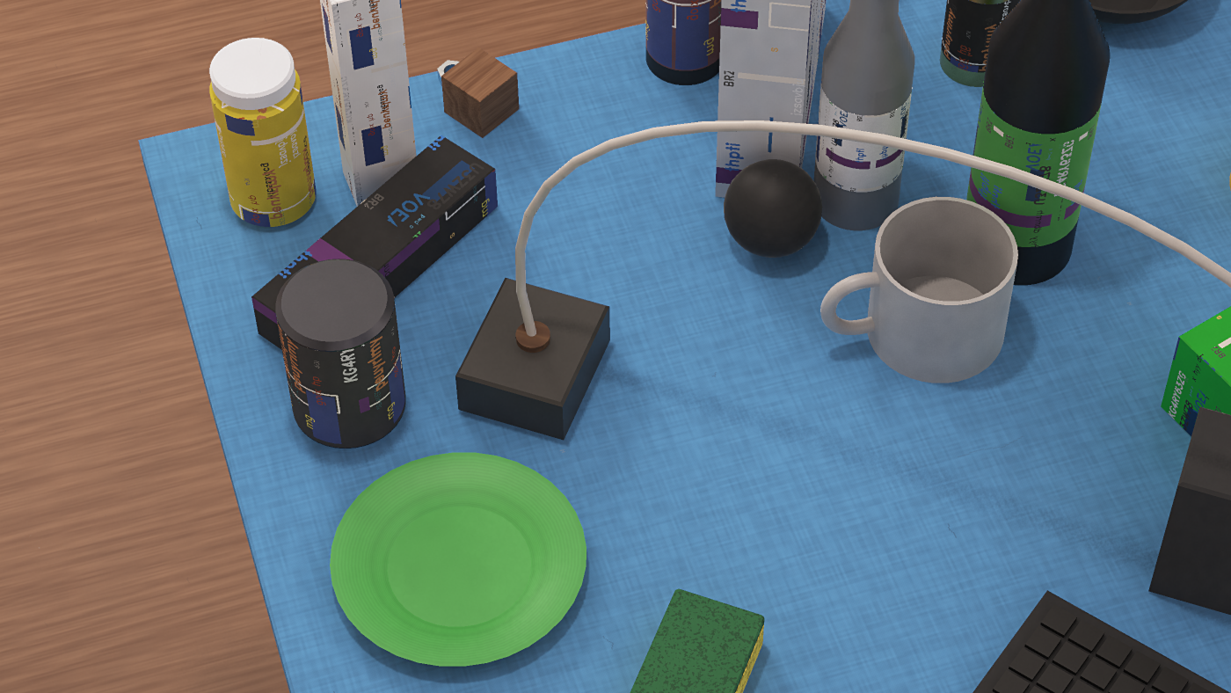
- I want to know how far the point at x=719, y=651 is from the camera. Tell me briefly.
- Its depth is about 157cm.
- I want to know how far the ball at x=773, y=208 is from the camera. Tell me briefly.
- 174cm.
- The point at x=226, y=493 and the box at x=399, y=223: which one is nearer to the camera? Tell me briefly.
- Looks like the box at x=399, y=223.
- How far does the block at x=480, y=92 lie from the point of view of this shot? Tell me briefly.
- Estimated at 184cm.
- Give me the range from the camera to the mug at x=938, y=268. Tell me briefly.
- About 177cm.
- Need the closer of the point at x=204, y=114 and the point at x=948, y=286 to the camera. Tell me briefly.
- The point at x=948, y=286, by the look of it.
- Please give distance of the point at x=948, y=286 from the box at x=399, y=223. Tell me briefly.
- Roughly 37cm.
- How far off is the point at x=1186, y=381 from whoever took this picture? Tell me briefly.
- About 167cm from the camera.
